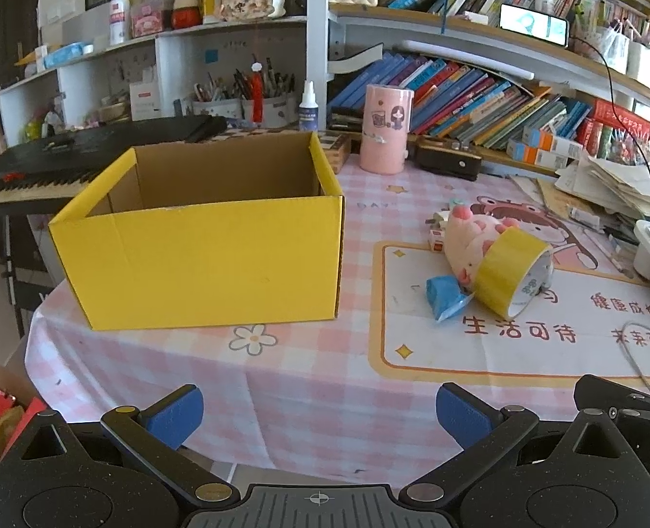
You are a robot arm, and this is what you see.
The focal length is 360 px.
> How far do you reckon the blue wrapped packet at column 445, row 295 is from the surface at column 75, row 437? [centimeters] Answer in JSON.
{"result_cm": 30.9}
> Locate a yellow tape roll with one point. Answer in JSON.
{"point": [512, 271]}
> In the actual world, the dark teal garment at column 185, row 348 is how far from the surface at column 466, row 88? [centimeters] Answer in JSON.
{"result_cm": null}
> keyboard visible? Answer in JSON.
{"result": true}
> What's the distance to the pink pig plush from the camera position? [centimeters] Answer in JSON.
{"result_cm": 33.8}
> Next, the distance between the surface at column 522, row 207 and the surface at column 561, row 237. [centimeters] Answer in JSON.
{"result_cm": 10.1}
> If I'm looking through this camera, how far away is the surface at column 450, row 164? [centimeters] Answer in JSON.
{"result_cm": 64.7}
